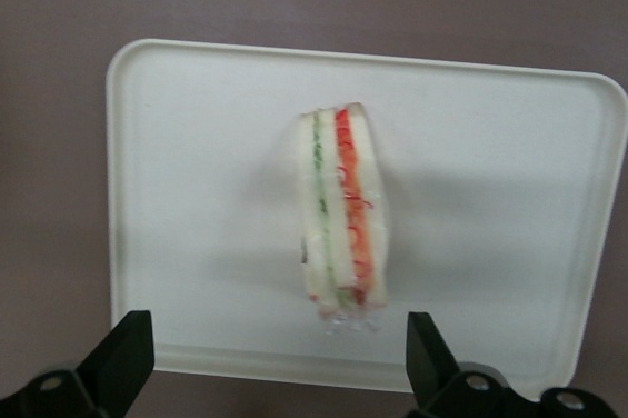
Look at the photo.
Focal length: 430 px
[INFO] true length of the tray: 39.3 centimetres
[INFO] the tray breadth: 27.5 centimetres
